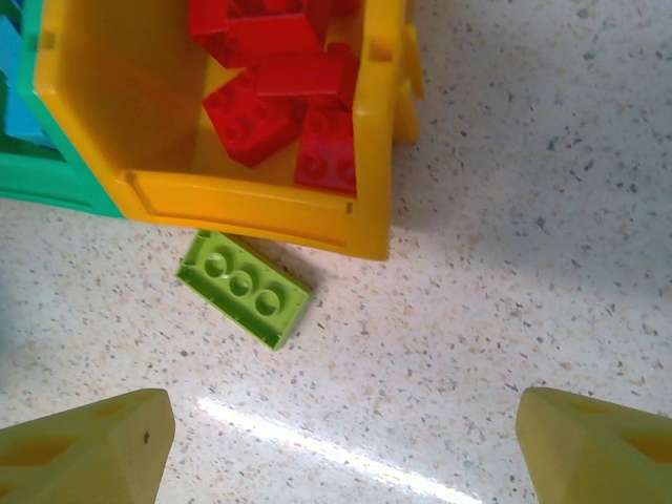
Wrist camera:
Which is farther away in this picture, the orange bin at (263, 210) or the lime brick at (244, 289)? The lime brick.
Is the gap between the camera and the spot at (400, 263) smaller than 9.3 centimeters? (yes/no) No.
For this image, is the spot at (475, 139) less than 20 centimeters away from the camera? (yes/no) Yes.
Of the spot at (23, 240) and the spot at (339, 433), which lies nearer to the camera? The spot at (339, 433).
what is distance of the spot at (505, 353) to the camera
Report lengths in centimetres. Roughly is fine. About 17 centimeters.
